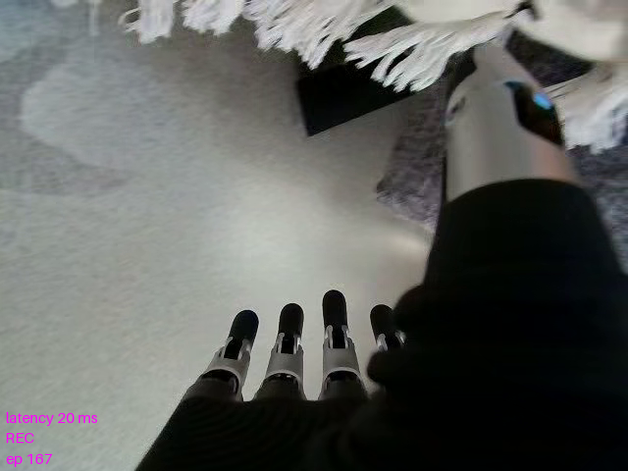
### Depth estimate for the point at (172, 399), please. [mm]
490

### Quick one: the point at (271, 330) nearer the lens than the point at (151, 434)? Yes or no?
No.

